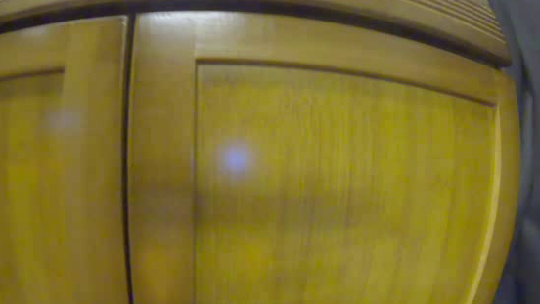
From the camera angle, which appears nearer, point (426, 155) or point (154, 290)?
point (154, 290)

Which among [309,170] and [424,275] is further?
[424,275]

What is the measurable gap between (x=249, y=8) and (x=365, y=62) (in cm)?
7.1

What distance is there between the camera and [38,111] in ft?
0.404

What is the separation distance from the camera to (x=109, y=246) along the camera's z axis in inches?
5.12

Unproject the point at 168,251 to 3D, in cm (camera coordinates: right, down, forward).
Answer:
(-4.8, 5.4, 13.8)

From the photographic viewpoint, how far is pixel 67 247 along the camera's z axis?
12.5 cm

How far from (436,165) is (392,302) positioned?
0.101 meters

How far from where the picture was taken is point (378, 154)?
0.541 feet

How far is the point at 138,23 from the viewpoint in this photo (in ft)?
0.449

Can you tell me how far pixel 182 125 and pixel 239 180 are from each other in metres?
0.040

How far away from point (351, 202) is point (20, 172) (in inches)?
6.86

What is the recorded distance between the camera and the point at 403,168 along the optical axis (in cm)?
16.9

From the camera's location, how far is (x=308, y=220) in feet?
0.511

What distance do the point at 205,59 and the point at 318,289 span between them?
0.491 ft

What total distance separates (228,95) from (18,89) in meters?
0.110

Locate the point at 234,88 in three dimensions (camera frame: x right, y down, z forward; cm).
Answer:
(-1.6, -3.5, 14.7)

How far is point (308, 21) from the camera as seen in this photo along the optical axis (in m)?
0.157

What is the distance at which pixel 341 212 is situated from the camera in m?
0.160

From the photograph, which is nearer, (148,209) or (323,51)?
(148,209)

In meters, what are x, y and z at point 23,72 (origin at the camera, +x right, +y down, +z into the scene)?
(-0.121, -0.054, 0.121)
